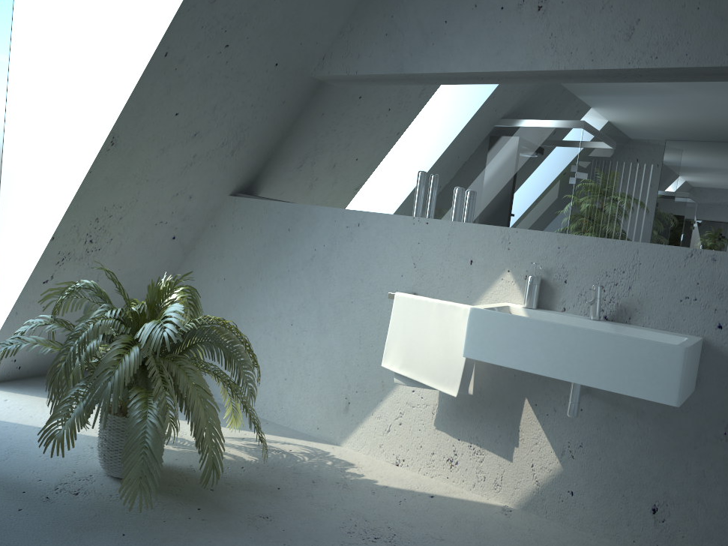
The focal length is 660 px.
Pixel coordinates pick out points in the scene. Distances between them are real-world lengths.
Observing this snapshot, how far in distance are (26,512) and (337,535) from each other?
112 centimetres

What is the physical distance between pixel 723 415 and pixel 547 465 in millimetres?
731

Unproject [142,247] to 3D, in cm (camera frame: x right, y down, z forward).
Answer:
(-126, -15, 376)

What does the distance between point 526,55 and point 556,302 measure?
1.09m

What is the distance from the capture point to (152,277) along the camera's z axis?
403cm

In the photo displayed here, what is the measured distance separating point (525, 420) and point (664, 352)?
32.9 inches

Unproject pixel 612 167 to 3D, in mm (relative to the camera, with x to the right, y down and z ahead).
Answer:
(1058, -448, 2826)

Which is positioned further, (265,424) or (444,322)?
(265,424)

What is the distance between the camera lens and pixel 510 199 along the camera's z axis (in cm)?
308

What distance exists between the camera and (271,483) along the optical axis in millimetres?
2891

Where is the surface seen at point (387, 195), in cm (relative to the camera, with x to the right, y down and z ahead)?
(12, -40, 345)

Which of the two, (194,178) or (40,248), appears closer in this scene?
(40,248)

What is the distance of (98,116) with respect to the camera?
3.07 m

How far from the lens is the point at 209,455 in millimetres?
2541

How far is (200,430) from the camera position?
8.27ft

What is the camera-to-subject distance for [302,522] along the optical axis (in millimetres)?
2563

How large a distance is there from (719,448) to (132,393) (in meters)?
2.21

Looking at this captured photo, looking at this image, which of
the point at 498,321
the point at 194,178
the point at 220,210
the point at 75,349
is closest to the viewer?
the point at 75,349

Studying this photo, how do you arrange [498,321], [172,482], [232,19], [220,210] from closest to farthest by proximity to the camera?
[498,321] < [172,482] < [232,19] < [220,210]

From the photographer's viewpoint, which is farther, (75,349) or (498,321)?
(498,321)

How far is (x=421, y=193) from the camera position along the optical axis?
10.6 ft

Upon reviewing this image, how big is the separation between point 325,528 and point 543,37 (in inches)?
87.4

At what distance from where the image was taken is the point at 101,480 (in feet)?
8.92
